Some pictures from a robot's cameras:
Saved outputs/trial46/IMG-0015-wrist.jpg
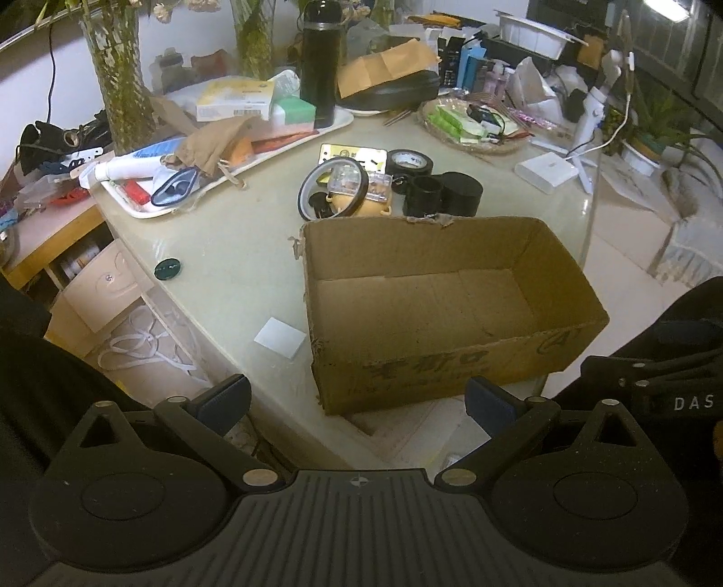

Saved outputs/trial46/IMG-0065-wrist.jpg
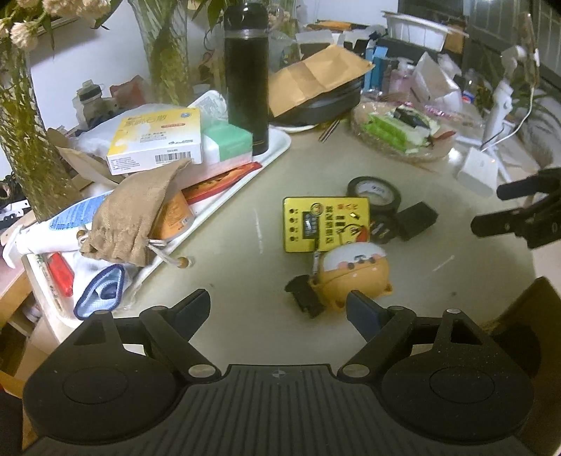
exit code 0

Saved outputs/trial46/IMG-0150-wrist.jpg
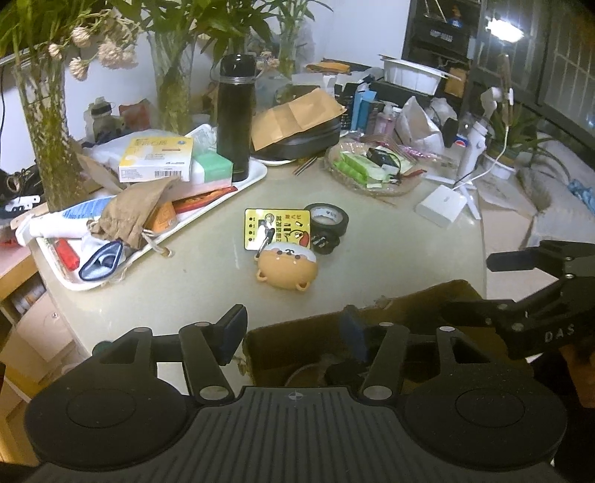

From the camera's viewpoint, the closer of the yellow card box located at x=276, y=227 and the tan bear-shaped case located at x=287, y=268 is the tan bear-shaped case.
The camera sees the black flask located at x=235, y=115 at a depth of 434 mm.
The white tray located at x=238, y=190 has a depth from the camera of 458 mm.
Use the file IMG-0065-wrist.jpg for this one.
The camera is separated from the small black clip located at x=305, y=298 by 216 mm.
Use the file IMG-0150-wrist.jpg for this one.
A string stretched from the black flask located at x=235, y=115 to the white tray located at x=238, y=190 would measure 133 mm.
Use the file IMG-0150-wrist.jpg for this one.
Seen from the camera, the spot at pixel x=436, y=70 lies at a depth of 730 mm.
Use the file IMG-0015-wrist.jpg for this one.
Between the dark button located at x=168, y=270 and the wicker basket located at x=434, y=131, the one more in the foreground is the dark button.
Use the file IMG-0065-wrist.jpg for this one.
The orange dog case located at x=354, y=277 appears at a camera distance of 204 mm.
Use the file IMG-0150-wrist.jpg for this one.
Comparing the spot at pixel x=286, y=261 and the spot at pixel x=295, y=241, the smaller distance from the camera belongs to the spot at pixel x=286, y=261.
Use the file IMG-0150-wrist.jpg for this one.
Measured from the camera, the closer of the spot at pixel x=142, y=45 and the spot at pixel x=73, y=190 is the spot at pixel x=73, y=190.
